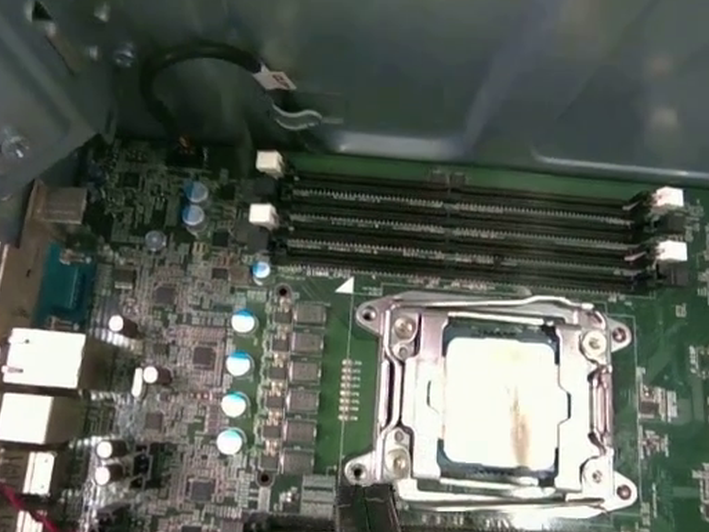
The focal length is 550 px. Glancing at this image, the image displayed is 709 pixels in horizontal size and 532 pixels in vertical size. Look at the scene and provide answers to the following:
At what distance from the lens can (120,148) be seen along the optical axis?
215mm

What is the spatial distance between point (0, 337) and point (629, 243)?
0.739 ft

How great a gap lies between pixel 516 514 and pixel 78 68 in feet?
0.643

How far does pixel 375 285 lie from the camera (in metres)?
0.208

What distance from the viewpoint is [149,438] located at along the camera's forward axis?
0.187m

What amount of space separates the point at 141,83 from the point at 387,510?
5.60 inches

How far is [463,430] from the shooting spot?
189 millimetres

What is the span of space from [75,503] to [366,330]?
11.8 cm

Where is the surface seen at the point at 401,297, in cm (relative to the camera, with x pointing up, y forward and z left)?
(-1.2, 20.5, -1.7)

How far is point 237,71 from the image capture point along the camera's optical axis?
0.173 m

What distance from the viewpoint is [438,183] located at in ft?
0.715

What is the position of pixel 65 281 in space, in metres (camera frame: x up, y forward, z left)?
(-0.005, 0.192, 0.104)

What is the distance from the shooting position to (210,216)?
0.210 metres

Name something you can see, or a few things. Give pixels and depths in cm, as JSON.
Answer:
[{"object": "cpu", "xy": [499, 402], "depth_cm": 19.2}, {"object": "metal-framed socket", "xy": [395, 412], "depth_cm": 19.1}]

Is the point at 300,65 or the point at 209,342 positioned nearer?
the point at 300,65

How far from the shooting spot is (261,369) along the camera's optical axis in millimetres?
196

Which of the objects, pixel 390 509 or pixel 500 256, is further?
pixel 500 256

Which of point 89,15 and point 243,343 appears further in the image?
point 243,343
